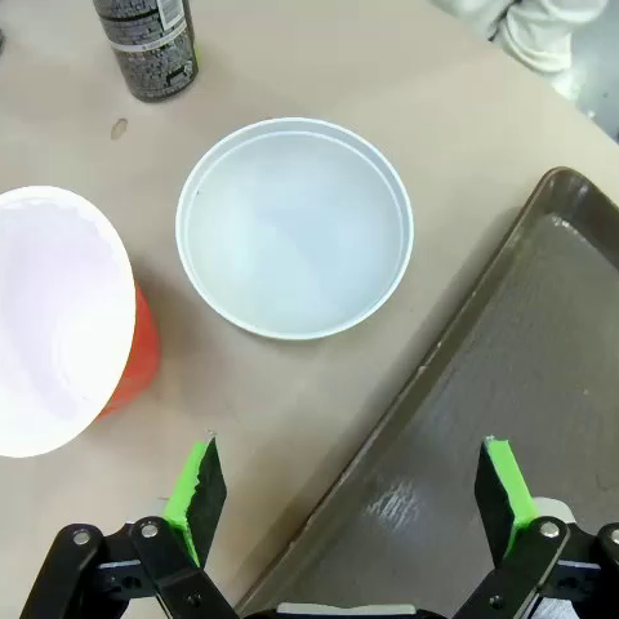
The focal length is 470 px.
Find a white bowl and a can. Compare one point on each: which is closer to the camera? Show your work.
White bowl: at (295, 232), depth ≈ 26.2 cm
Can: at (150, 32), depth ≈ 20.0 cm
Comparison: 20.0 < 26.2
Closer to the camera: can
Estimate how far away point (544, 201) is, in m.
0.28
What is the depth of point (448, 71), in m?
0.30
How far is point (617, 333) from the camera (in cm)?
27.8
